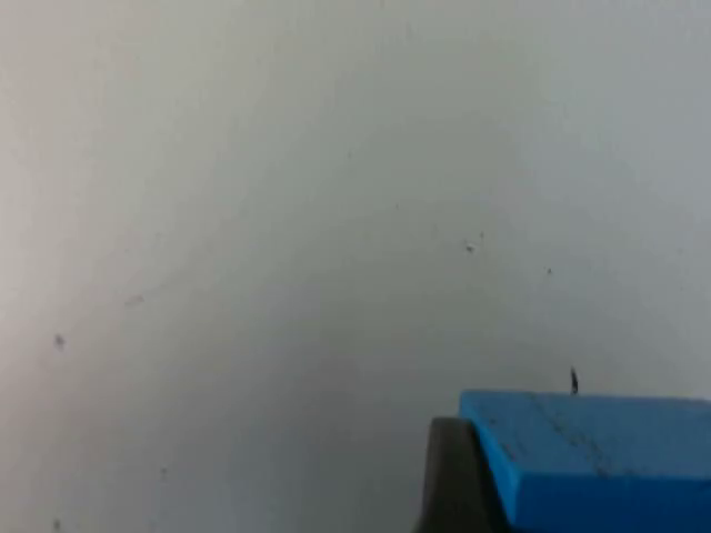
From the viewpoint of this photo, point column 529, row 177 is 22.1 cm away.
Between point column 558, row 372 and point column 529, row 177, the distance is 6.4 cm.
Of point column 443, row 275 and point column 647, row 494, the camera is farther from point column 443, row 275.
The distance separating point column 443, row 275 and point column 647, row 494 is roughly 13.9 cm.
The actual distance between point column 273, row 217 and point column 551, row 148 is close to 9.5 cm.
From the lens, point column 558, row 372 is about 22.0 cm away.
